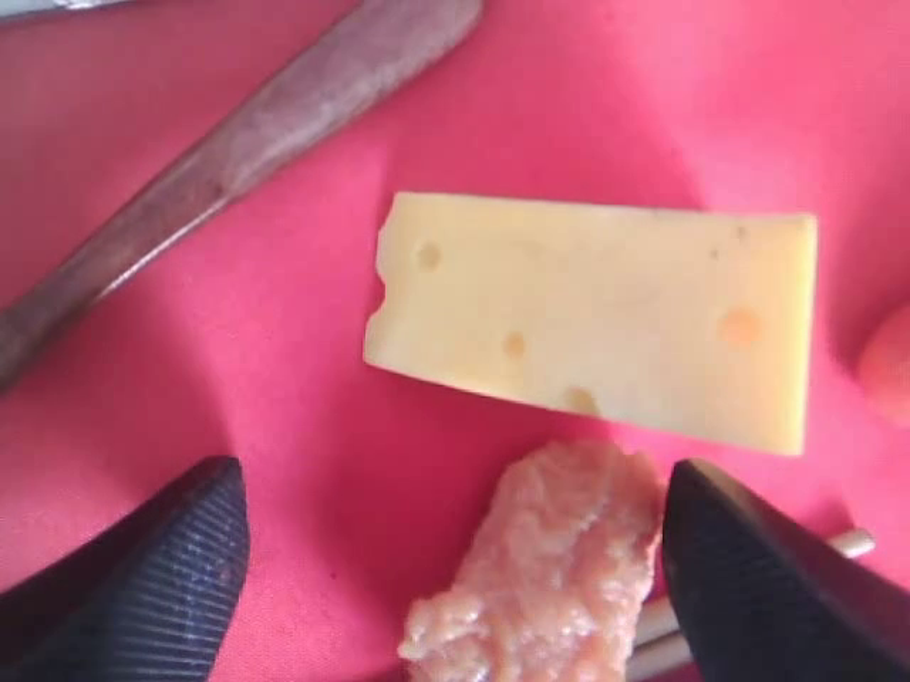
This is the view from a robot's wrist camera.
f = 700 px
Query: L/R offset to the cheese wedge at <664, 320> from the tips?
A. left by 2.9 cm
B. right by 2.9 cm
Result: B
